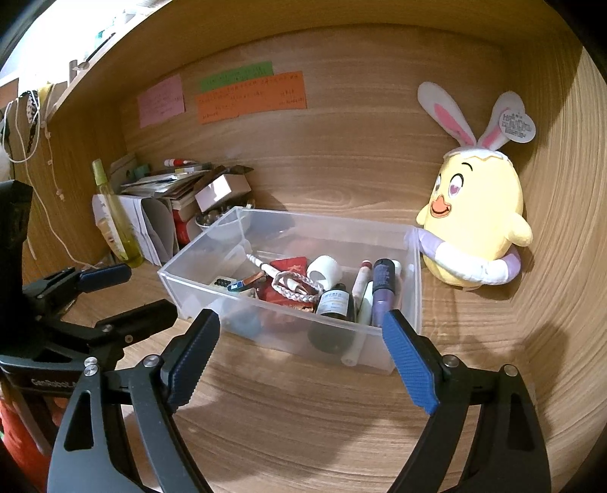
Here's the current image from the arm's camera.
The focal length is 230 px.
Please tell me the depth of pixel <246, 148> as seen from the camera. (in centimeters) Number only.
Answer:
37.7
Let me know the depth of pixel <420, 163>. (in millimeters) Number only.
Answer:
308
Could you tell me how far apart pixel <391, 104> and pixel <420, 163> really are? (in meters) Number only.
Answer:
0.101
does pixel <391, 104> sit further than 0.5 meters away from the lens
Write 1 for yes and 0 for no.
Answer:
0
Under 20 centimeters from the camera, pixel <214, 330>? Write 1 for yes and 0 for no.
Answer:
1
